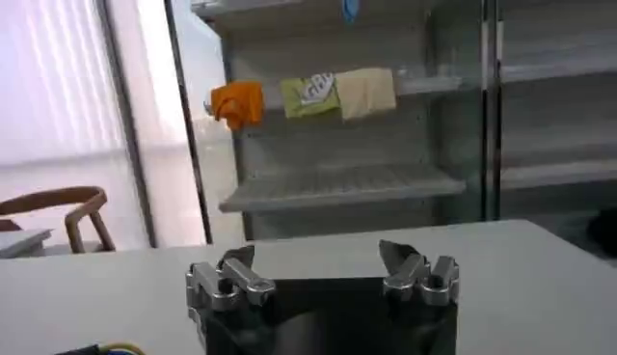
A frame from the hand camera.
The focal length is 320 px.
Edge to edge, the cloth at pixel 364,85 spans 19 cm.
